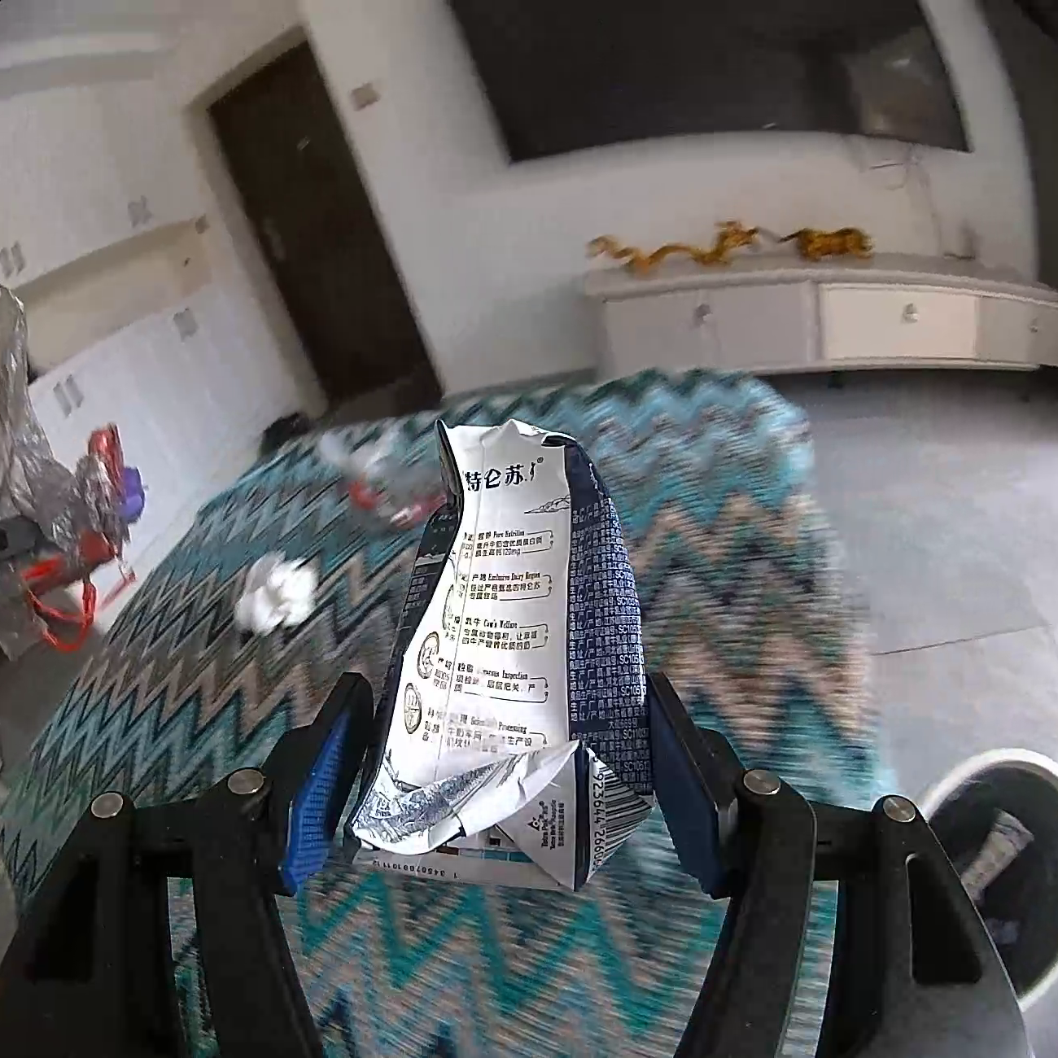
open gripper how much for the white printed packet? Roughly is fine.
Roughly 55 millimetres.
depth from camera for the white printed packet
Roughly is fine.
Roughly 89 millimetres.
